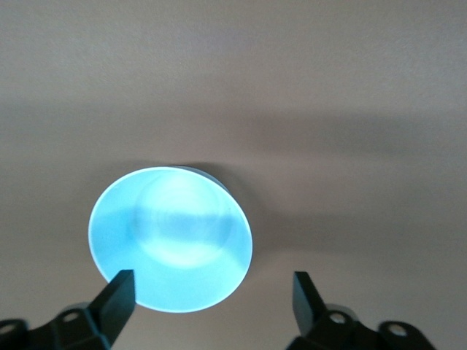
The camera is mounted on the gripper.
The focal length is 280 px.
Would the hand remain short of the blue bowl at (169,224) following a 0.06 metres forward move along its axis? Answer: Yes
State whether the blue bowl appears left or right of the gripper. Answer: Left
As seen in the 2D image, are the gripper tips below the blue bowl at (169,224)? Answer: Yes
